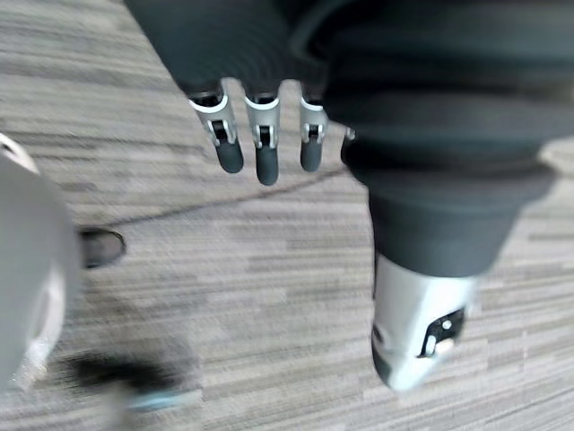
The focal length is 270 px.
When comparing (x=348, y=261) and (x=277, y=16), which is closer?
(x=277, y=16)

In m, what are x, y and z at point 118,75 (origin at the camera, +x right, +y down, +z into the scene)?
(-0.346, -0.288, 0.533)

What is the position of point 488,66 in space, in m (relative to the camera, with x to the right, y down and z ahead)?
(0.035, -0.028, 0.049)

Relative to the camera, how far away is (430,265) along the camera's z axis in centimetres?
7.8

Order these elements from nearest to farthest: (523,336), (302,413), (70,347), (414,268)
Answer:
1. (414,268)
2. (70,347)
3. (302,413)
4. (523,336)

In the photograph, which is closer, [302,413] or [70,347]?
[70,347]

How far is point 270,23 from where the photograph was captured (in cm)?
6.3

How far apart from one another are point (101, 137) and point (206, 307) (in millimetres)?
391

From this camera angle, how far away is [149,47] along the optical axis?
556mm

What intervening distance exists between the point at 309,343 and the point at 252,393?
0.167 metres

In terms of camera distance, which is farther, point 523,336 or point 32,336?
point 523,336

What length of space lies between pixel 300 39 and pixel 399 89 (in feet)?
0.083

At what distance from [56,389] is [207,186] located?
45.8cm

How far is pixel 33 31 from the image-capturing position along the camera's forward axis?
488mm

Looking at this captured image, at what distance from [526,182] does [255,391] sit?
2.237ft

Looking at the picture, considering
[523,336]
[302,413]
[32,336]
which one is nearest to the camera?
[32,336]

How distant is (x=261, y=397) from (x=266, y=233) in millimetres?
372

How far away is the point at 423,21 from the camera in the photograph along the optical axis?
47mm

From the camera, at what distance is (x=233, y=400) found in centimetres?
59.1

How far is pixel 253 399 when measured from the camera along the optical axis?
0.607 metres

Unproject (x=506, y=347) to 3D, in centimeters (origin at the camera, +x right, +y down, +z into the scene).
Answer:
(69.9, 41.5, 89.5)

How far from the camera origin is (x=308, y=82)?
85mm

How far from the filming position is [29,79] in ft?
1.584
